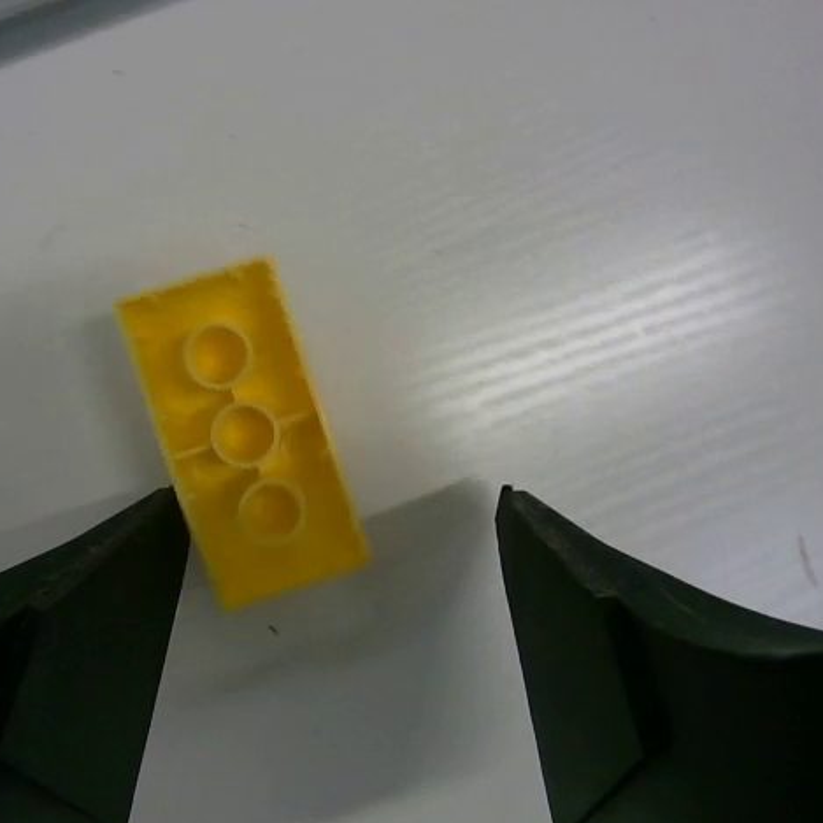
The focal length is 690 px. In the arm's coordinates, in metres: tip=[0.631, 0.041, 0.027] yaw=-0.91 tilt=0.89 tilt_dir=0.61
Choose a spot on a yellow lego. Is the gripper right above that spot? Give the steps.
Yellow lego: pixel (244, 430)
Going straight down, the gripper lands at: (340, 507)
Offset right in the image ≈ -0.019 m
Offset up in the image ≈ 0.017 m
Image right, in the arm's axes = (cos(yaw), sin(yaw)) = (cos(-0.91), sin(-0.91)) = (0.614, -0.790)
Image up, in the arm's axes = (-sin(yaw), cos(yaw)) = (0.790, 0.614)
Move = offset right × image right + offset up × image up = -0.019 × (0.614, -0.790) + 0.017 × (0.790, 0.614) = (0.002, 0.025) m
New position = tip + move = (0.631, 0.041) + (0.002, 0.025) = (0.633, 0.066) m
Distance to move = √(0.002² + 0.025²) = 0.025 m
Lined up (within 0.02 m)? 0.025 ≥ 0.02, so no
